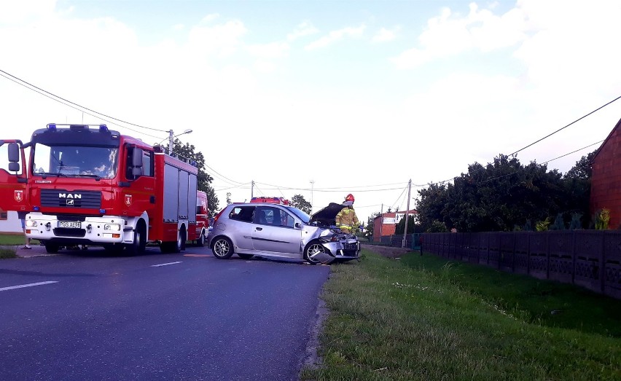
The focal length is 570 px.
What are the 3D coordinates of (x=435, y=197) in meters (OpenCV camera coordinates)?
(7.36, 0.43, 33.69)

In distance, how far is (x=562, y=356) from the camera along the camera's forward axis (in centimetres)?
538

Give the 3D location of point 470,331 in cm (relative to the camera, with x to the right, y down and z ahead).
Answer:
(174, 153, 622)

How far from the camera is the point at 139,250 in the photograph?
17234 millimetres

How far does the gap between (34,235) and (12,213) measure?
45.4 meters

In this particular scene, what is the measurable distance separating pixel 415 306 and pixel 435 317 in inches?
41.2

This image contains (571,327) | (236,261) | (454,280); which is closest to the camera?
(571,327)

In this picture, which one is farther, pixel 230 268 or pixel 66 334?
pixel 230 268

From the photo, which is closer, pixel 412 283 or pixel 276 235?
pixel 412 283

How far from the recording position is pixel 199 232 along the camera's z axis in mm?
26531

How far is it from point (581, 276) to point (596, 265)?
33.7 inches

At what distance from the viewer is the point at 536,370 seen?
181 inches

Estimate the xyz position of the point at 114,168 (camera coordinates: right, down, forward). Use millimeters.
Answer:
(-5107, -571, 14922)

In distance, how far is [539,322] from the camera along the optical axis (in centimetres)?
1107

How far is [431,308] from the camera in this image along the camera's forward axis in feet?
26.5

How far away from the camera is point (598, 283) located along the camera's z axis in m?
12.8

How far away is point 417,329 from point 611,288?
8106mm

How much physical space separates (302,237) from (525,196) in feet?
49.8

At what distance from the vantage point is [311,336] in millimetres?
5797

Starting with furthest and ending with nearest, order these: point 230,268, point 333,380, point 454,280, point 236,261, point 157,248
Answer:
point 157,248 > point 454,280 > point 236,261 > point 230,268 > point 333,380

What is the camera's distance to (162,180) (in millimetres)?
18078

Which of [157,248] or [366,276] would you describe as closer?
[366,276]

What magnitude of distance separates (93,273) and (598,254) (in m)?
10.8
